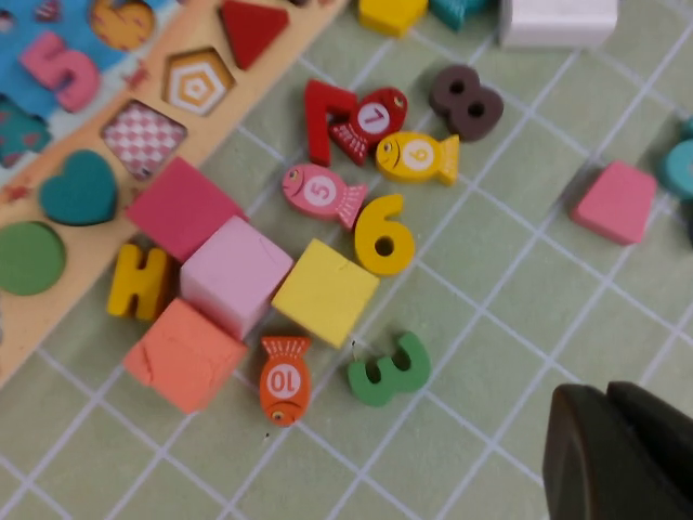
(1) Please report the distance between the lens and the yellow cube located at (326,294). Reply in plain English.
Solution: I'd say 28.6 cm.
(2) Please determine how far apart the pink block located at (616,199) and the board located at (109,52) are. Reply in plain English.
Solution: roughly 26.1 cm
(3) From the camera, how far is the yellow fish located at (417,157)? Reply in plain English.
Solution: Around 31.9 cm.
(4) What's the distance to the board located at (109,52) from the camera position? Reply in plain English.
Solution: Its depth is about 33.4 cm.
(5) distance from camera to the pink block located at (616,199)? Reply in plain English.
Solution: I'd estimate 32.0 cm.
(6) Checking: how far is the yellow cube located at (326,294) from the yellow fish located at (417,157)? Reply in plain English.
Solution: roughly 8.4 cm
